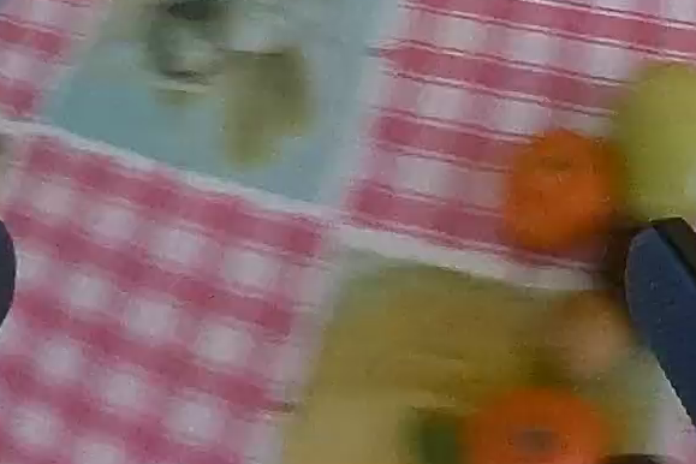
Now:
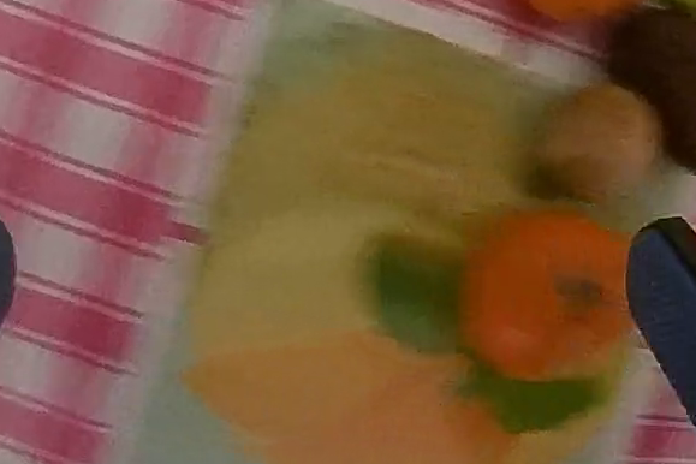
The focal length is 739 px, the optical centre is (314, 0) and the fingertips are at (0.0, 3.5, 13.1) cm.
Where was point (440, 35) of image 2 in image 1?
[460, 268]
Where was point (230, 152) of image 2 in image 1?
[314, 354]
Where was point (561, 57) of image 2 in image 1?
[558, 273]
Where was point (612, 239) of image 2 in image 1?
[592, 409]
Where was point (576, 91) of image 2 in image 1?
[565, 299]
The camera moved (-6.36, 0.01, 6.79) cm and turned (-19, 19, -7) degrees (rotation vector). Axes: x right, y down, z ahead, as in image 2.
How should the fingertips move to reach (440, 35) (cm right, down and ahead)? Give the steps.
Match in image 1: (460, 268)
Lens distortion: significant, but it mostly cancels in the depth
Without the rotation = (460, 268) rotated by (19, -19, 7) degrees = (192, 10)
Parallax in x = 192 - 440 = -248 px
Pixels from centre = 192 - 314 = -122 px
Depth = (focal length * move right - pixels from centre * move ahead) / parallax = (739 * (-6.36) - (-122) * 6.79) / (-248) = (-4700.04 - (-828.38)) / (-248) = -3871.66 / (-248) = 15.6 cm
Right of the camera = (x - centre x) * depth / focal length = (440 - 314) * 15.6 / 739 = 2.7 cm
Down from the camera = (y - centre y) * depth / focal length = (35 - 0) * 15.6 / 739 = 0.7 cm
Offset = (right, down, depth) - fingertips = (2.7, 0.7, 15.6) - (0.0, 3.5, 13.1) = (2.7, -2.8, 2.5) cm
Between the fingers? no
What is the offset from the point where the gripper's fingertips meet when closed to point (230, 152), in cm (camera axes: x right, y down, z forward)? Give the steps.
Match in image 1: (314, 354)
Lens distortion: significant, but it mostly cancels in the depth
Without the rotation = (314, 354) rotated by (19, -19, 7) degrees = (42, 79)
Parallax in x = 42 - 230 = -188 px
Pixels from centre = 42 - 314 = -272 px
Depth = (focal length * move right - pixels from centre * move ahead) / parallax = (739 * (-6.36) - (-272) * 6.79) / (-188) = (-4700.04 - (-1846.88)) / (-188) = -2853.16 / (-188) = 15.2 cm
Right of the camera = (x - centre x) * depth / focal length = (230 - 314) * 15.2 / 739 = -1.7 cm
Down from the camera = (y - centre y) * depth / focal length = (152 - 0) * 15.2 / 739 = 3.1 cm
Offset = (right, down, depth) - fingertips = (-1.7, 3.1, 15.2) - (0.0, 3.5, 13.1) = (-1.7, -0.4, 2.1) cm
Between the fingers? no
